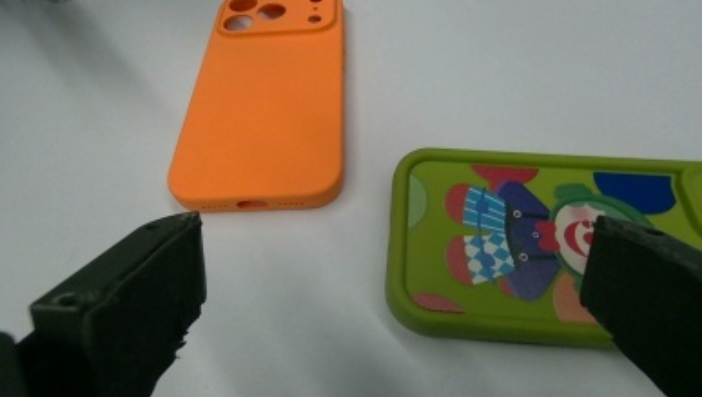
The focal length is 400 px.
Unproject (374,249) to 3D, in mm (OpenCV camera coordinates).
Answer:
(9, 20, 156)

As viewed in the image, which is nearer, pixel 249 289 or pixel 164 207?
pixel 249 289

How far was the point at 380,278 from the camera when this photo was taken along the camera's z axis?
5.87 inches

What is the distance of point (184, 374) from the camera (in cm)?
13.5

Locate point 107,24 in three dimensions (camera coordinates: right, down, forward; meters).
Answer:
(-0.157, -0.113, 0.253)

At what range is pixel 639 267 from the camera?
7.2 cm

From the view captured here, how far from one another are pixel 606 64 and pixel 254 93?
18.6cm

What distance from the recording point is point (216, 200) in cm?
16.2

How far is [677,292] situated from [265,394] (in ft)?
0.379

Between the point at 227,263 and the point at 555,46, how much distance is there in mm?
207

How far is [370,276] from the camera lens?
0.149 meters

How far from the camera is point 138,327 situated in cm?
6.3

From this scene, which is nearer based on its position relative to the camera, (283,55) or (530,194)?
(530,194)

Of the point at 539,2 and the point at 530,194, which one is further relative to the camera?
the point at 539,2

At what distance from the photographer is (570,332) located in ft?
0.412

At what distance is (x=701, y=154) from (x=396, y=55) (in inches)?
5.93

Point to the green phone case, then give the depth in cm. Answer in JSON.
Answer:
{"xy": [550, 251], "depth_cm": 14.0}

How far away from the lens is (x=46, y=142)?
198 mm
